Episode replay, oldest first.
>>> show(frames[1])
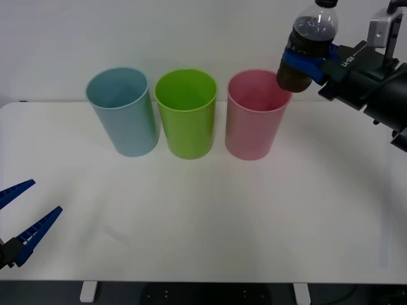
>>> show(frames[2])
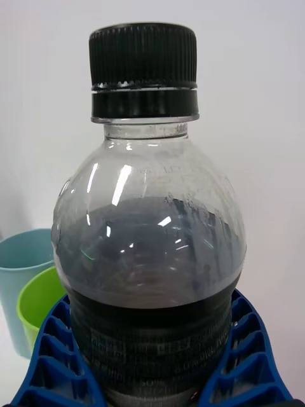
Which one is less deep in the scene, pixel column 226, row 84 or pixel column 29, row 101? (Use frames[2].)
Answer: Pixel column 226, row 84, by the look of it.
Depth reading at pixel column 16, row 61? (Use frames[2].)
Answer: Its depth is about 72.8 centimeters.
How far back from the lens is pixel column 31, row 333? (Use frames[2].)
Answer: Roughly 31.8 centimeters.
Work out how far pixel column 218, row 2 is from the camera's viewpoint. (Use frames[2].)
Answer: Pixel column 218, row 2 sits about 34.1 centimeters away.
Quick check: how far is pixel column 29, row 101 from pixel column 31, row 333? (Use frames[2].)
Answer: Roughly 69.7 centimeters in a straight line.
